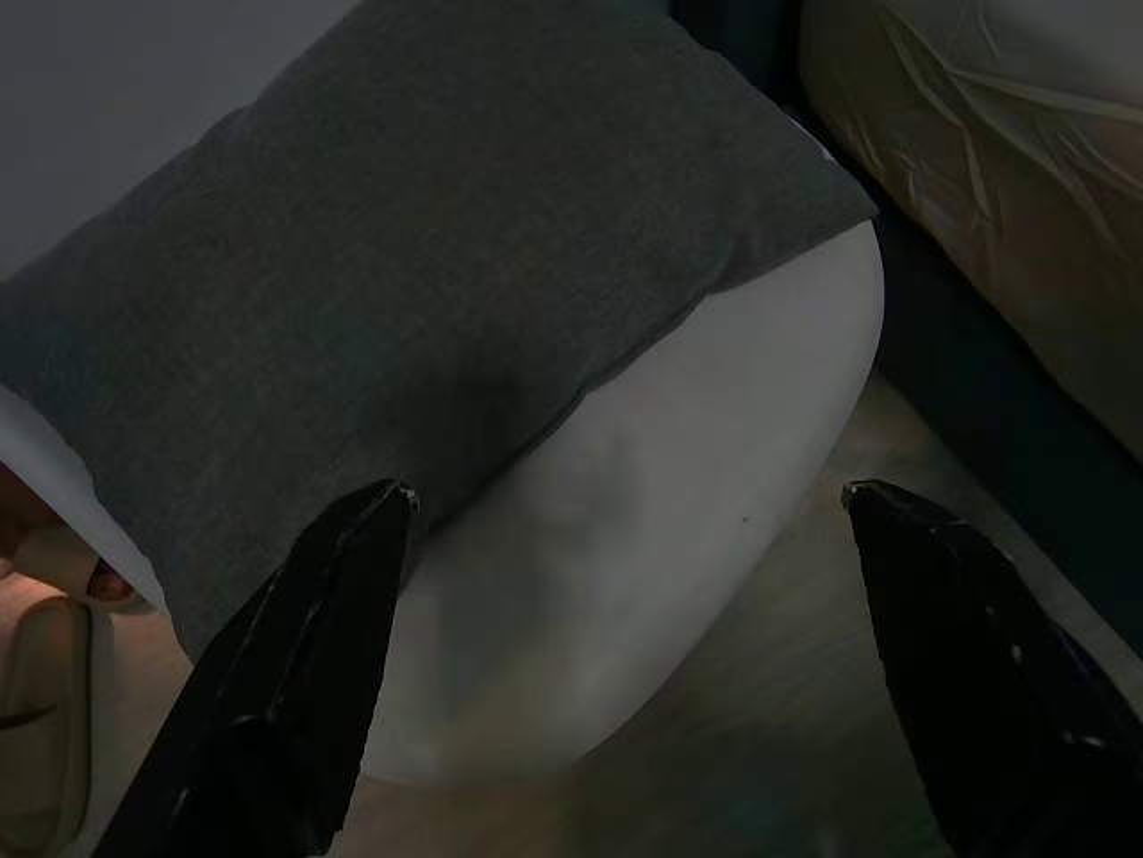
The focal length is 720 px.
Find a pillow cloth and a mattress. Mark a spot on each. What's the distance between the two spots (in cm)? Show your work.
Pillow cloth: pixel (390, 269), depth: about 31.0 cm
Mattress: pixel (993, 111), depth: about 48.1 cm
Offset in the image plane: about 39.1 cm
Depth offset = 48.1 - 31.0 = 17.1 cm
Straight-line distance = sqrt(offset in the image plane^2 + depth offset^2) = sqrt(39.1^2 + 17.1^2) = 42.7 cm
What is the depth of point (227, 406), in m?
0.30
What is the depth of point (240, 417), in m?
0.30
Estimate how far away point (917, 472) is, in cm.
80.6
